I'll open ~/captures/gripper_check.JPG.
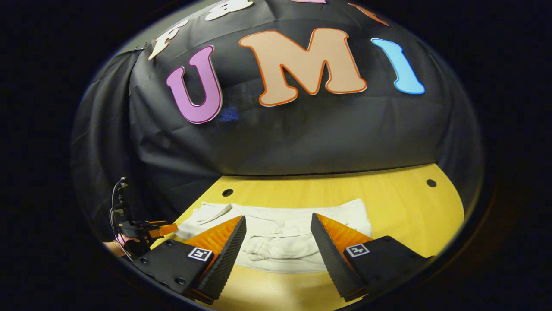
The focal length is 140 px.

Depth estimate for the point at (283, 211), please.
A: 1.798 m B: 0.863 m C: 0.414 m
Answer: C
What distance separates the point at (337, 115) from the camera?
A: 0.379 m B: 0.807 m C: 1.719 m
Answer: A
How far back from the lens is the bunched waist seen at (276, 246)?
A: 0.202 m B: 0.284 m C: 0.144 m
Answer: B
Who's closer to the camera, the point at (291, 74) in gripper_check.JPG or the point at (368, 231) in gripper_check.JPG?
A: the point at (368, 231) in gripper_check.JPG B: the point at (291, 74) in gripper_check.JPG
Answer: A
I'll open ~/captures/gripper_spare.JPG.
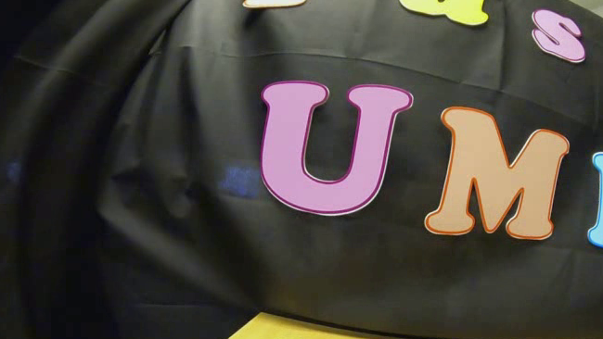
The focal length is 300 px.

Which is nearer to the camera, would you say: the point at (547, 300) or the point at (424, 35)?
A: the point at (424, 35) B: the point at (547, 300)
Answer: B
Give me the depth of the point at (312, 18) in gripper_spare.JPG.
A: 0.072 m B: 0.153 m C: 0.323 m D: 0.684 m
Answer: D
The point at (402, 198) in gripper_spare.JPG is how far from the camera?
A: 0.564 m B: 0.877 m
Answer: A
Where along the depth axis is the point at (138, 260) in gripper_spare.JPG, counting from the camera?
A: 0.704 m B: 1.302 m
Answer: A
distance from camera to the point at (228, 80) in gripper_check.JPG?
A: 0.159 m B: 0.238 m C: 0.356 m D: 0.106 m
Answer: C
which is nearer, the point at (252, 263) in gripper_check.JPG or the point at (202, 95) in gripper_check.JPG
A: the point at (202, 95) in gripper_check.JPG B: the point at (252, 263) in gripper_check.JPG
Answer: B
